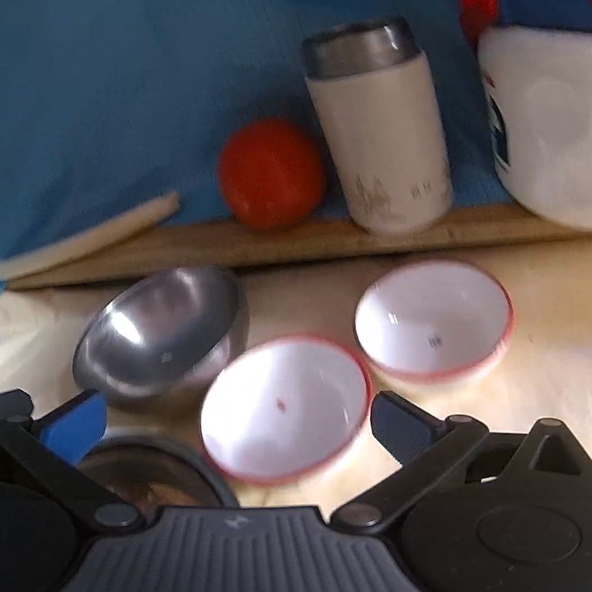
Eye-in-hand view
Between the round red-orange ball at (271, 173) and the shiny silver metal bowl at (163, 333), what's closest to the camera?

round red-orange ball

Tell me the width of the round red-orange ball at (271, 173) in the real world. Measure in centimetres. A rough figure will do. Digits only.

7

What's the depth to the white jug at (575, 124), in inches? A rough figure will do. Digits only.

5

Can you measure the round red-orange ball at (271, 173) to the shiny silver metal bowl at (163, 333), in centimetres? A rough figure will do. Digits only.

13

